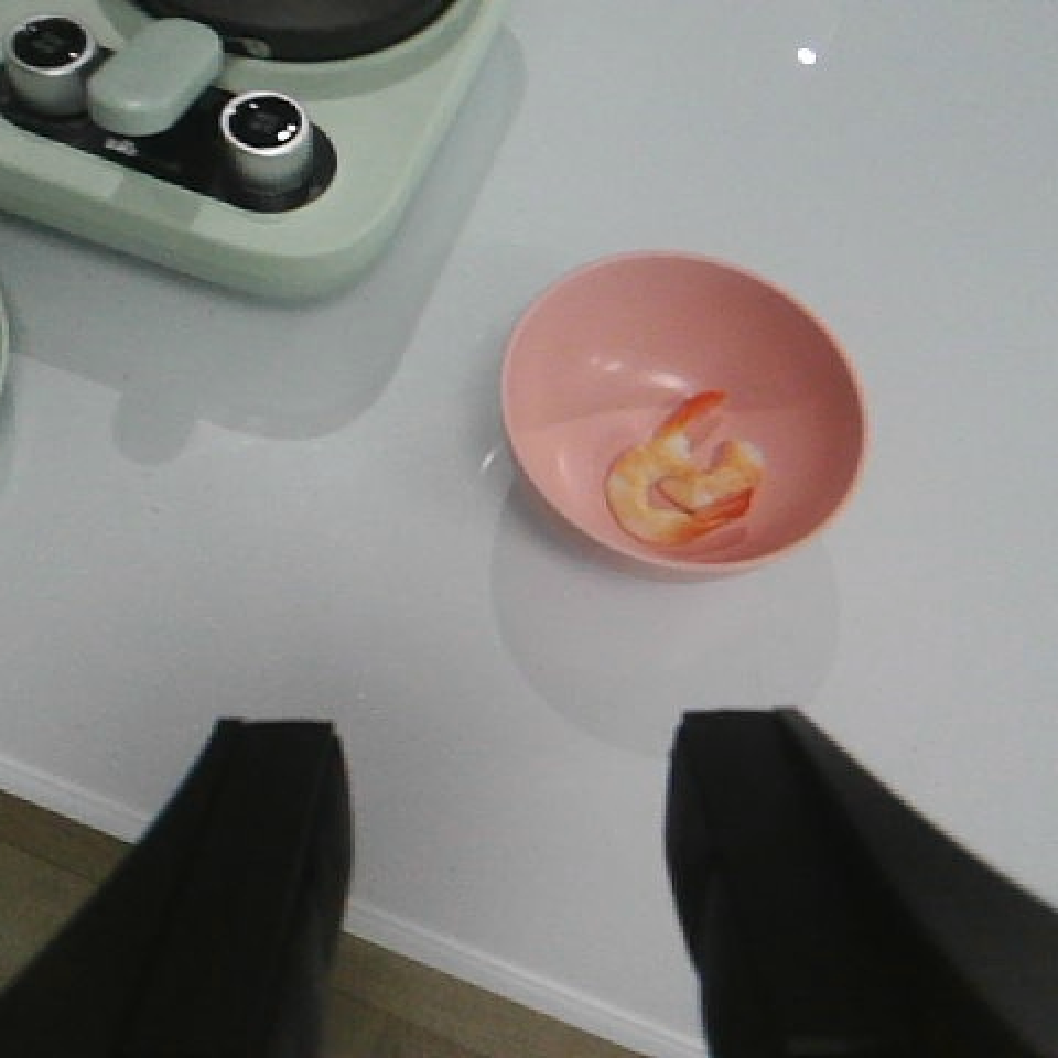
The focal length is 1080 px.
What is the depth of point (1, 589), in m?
0.385
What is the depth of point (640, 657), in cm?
40.3
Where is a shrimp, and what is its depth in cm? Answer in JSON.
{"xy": [710, 494], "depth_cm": 41.6}
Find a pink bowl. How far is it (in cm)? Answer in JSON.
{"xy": [638, 331], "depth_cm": 43.1}
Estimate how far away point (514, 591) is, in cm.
40.9
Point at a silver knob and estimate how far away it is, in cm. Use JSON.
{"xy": [49, 49], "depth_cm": 39.5}
